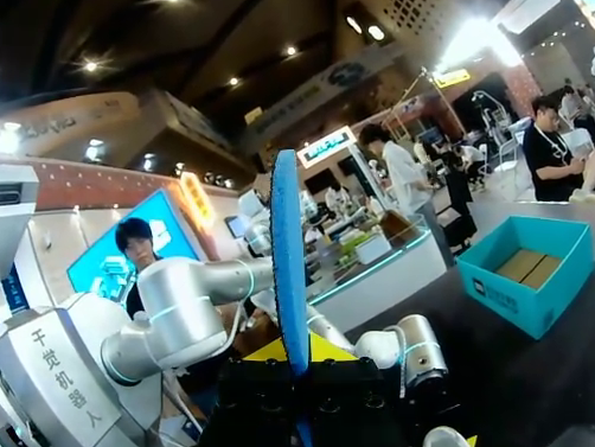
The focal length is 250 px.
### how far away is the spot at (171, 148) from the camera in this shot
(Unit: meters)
4.30 meters

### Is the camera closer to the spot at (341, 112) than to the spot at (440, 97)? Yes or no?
no

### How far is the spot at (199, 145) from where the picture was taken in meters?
4.92 meters

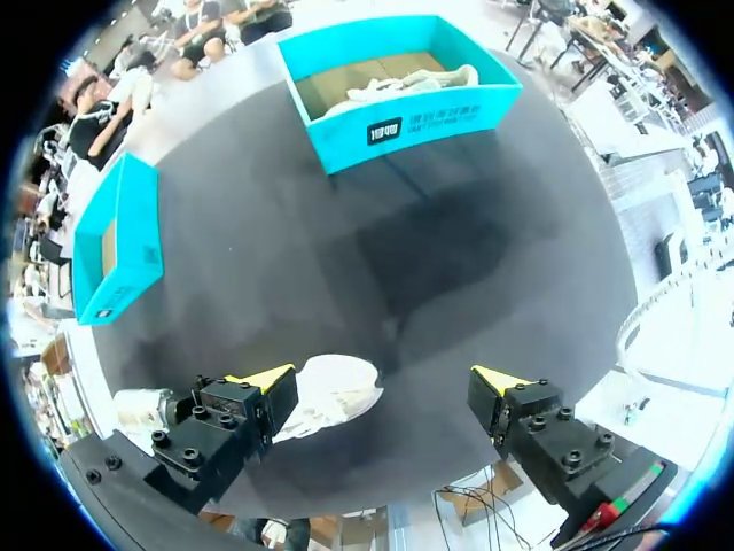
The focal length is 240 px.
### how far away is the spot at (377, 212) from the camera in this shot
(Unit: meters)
0.38 meters

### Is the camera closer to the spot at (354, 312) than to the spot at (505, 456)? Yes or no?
no

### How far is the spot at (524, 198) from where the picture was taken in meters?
0.39 meters

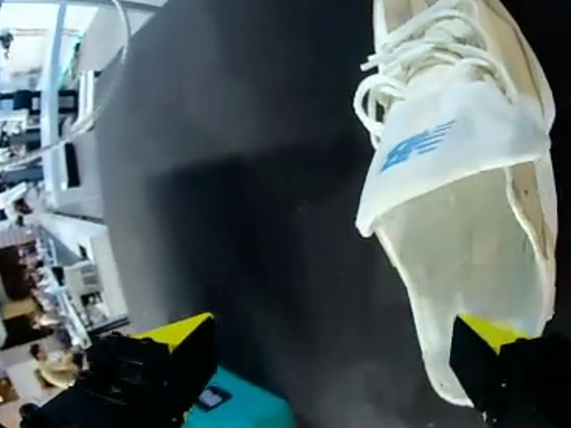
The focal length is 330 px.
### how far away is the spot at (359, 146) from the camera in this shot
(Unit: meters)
0.27 meters

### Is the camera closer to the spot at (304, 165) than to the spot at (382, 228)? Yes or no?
no

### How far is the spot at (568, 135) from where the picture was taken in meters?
0.16 meters

